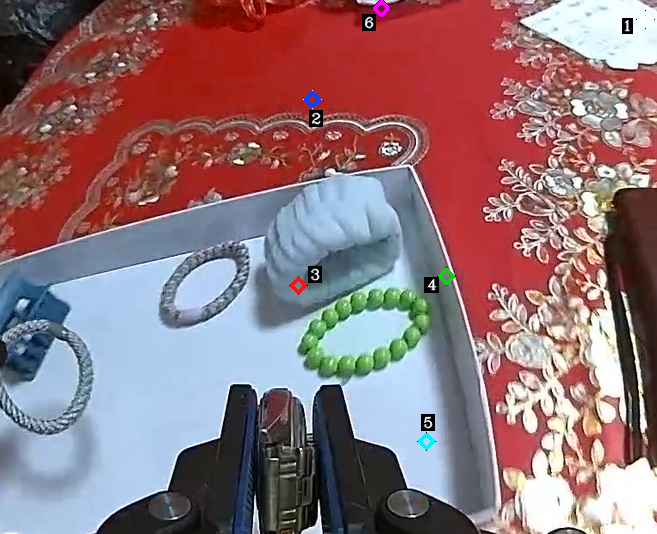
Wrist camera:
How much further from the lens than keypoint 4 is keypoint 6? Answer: 252mm.
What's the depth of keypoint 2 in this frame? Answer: 440mm.
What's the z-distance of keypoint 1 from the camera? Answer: 432mm.
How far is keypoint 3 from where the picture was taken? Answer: 286mm.
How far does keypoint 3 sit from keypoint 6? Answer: 380mm.
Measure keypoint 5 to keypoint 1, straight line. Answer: 476mm.
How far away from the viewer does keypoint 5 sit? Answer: 247mm.
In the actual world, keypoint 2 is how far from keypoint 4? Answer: 237mm.
